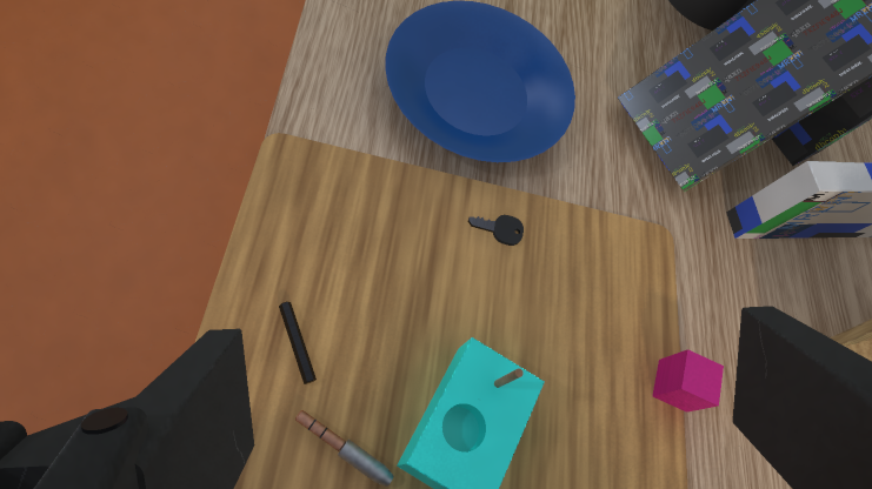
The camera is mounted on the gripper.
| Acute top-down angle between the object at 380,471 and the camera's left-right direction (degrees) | 33° |
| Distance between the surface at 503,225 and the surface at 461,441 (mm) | 144 mm |
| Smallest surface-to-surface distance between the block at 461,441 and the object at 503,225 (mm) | 79 mm |
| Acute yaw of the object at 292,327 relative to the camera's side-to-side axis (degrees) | 67° |
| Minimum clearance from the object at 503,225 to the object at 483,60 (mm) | 36 mm |
